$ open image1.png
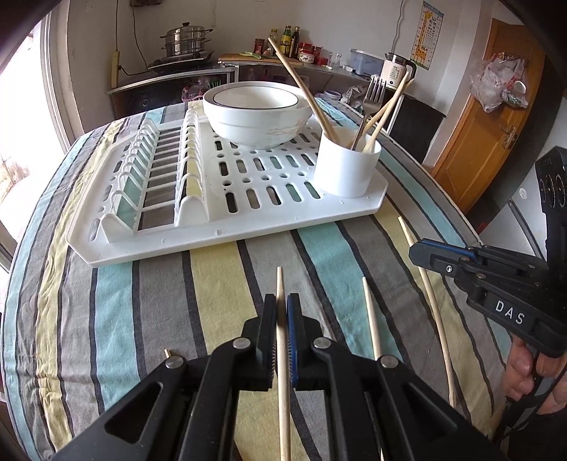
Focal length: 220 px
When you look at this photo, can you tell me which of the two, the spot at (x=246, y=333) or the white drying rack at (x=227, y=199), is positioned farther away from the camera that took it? the white drying rack at (x=227, y=199)
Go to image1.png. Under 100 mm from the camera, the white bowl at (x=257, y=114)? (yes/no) no
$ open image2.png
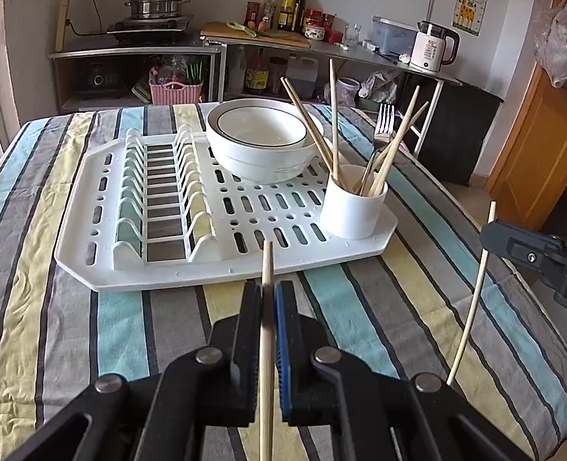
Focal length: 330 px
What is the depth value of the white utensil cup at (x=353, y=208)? 338 mm
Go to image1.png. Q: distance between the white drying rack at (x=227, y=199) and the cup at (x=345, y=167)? 126 mm
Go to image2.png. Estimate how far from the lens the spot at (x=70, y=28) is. 981 mm
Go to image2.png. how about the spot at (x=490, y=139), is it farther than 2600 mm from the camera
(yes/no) no
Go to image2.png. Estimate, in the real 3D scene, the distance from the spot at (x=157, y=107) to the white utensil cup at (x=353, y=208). 454 mm
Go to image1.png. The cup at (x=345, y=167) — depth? 203 mm
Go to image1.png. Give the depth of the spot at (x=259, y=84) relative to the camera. 282 mm
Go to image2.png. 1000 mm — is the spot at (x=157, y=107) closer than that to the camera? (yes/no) yes
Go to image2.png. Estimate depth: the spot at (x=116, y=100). 1189 mm
